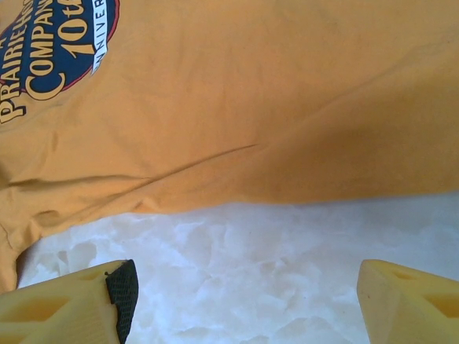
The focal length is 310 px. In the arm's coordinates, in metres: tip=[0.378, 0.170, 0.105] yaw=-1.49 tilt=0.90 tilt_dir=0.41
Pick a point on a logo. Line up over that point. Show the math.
Logo: pixel (53, 43)
Spot straight below the gripper: (308, 277)
Gap right in the picture ≈ -0.245 m
Gap up in the picture ≈ 0.233 m
Picture right, in the arm's axes = (cos(yaw), sin(yaw)) = (cos(-1.49), sin(-1.49)) = (0.081, -0.997)
Picture up, in the arm's axes = (-sin(yaw), cos(yaw)) = (0.997, 0.081)
Move = gap right × picture right + gap up × picture up = -0.245 × (0.081, -0.997) + 0.233 × (0.997, 0.081) = (0.212, 0.263) m
Goal = tip + move = (0.378, 0.170) + (0.212, 0.263) = (0.590, 0.433) m
Distance to move = √(0.212² + 0.263²) = 0.338 m
Lined up before the move (within 0.02 m)? 0.338 ≥ 0.02, so no
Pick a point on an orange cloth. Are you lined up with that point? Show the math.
Orange cloth: pixel (247, 84)
Spot straight below the gripper: (308, 277)
Gap right in the picture ≈ -0.034 m
Gap up in the picture ≈ 0.136 m
Picture right, in the arm's axes = (cos(yaw), sin(yaw)) = (cos(-1.49), sin(-1.49)) = (0.081, -0.997)
Picture up, in the arm's axes = (-sin(yaw), cos(yaw)) = (0.997, 0.081)
Move = gap right × picture right + gap up × picture up = -0.034 × (0.081, -0.997) + 0.136 × (0.997, 0.081) = (0.133, 0.045) m
Goal = tip + move = (0.378, 0.170) + (0.133, 0.045) = (0.511, 0.215) m
Distance to move = √(0.133² + 0.045²) = 0.140 m
Lined up (within 0.02 m)? 0.140 ≥ 0.02, so no
